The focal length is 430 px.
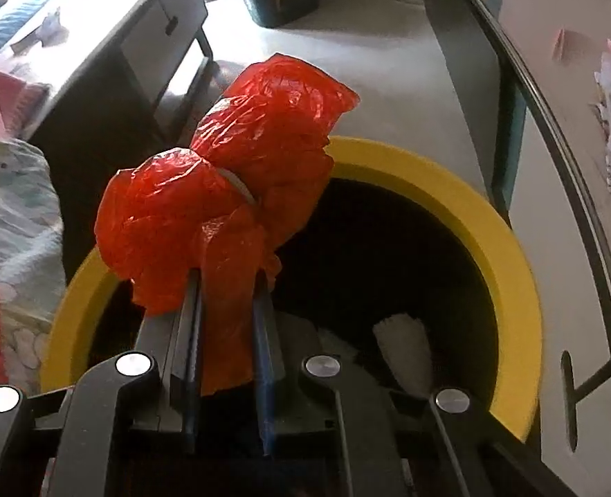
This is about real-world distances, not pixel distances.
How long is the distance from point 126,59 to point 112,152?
239 millimetres

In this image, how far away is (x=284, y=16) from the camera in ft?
4.692

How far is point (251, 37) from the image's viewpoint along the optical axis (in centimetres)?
146.1

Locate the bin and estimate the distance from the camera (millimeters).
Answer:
(516, 269), 190 millimeters

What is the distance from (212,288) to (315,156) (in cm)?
5.6

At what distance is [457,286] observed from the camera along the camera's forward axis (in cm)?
24.2

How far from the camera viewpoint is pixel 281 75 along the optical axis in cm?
15.5

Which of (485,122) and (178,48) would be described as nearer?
(485,122)

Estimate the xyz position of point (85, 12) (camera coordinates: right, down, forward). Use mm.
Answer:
(-624, -676, 970)

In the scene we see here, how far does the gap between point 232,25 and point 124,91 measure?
0.894 m

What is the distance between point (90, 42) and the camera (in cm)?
79.1

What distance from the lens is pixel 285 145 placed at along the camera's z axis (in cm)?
13.4

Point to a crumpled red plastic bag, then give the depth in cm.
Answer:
(230, 179), 12.4 cm

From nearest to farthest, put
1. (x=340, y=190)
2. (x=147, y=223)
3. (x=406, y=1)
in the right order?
(x=147, y=223), (x=340, y=190), (x=406, y=1)

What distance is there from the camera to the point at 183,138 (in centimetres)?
117.1

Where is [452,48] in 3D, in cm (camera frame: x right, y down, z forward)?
(32.4, -39.5, 77.9)

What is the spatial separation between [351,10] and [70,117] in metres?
1.150

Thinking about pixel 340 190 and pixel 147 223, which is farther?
pixel 340 190

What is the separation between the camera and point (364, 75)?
1157mm
